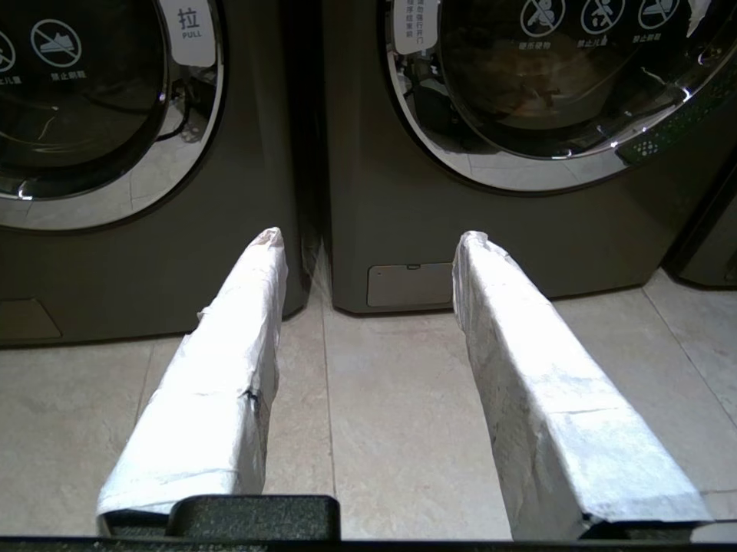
### Less than 1500 millimetres between the lens and the point at (x=354, y=284)?
Yes

### How much farther from the camera is the point at (x=288, y=377) than the point at (x=417, y=157) in millimetres? A rough figure will do. Don't use digits.
One hundred sixty-six millimetres

### distance from the point at (x=363, y=412) to the point at (x=288, y=377) in millimetres? A rough figure will do. Don't use digits.
One hundred fifty-three millimetres

### What distance separates the point at (x=354, y=284) from the point at (x=417, y=157) in millimetres? A rough figure will do. Don't use digits.
Two hundred eighty-nine millimetres

### Camera-to-point at (x=132, y=279) range in millimetres? A rough figure will do. Don't use digits.
Eight hundred seventeen millimetres

### Would you say the point at (x=656, y=29) is behind the point at (x=363, y=412), depth-wise, from the camera's view?
No

### depth of the point at (x=454, y=468)
In millimetres, please. A rough figure will do. Don't use digits.
Seven hundred ninety-seven millimetres

### How far off is the point at (x=454, y=468) from the point at (x=132, y=279) in millimetres? A rough figure will do. Don't use digits.
Six hundred seventeen millimetres

